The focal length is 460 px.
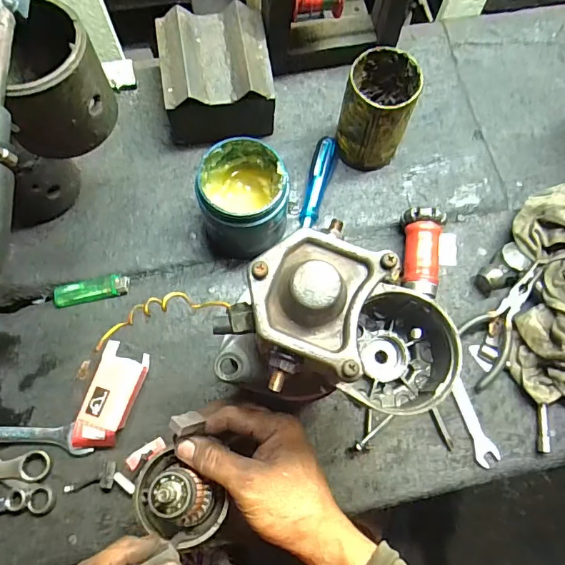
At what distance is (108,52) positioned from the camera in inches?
28.14

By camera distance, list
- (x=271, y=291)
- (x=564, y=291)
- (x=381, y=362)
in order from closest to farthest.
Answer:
(x=271, y=291), (x=381, y=362), (x=564, y=291)

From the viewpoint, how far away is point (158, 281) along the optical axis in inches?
20.37

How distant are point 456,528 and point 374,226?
1.072 metres

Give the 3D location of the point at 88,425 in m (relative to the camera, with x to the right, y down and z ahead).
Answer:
(-0.187, 0.138, 0.440)

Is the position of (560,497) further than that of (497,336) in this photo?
Yes

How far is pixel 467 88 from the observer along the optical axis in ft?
2.014

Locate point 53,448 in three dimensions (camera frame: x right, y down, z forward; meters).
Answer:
(-0.234, 0.169, 0.464)

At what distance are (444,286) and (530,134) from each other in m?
0.249

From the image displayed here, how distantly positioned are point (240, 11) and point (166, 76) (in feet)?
0.358

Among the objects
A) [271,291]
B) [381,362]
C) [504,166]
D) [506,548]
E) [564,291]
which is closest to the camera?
[271,291]

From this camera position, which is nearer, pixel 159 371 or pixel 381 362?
pixel 381 362

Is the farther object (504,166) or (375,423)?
(504,166)

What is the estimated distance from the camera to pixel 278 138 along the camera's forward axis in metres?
0.576

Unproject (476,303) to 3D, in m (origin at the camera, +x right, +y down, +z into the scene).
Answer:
(0.220, 0.024, 0.516)

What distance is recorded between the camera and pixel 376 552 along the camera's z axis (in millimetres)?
306

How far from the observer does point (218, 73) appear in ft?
1.663

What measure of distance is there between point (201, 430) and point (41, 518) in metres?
0.238

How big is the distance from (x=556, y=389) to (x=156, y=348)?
42.4 cm

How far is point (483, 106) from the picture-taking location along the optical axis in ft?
1.984

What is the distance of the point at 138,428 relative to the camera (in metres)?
0.479

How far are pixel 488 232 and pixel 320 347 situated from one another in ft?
1.340

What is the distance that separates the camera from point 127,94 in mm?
579
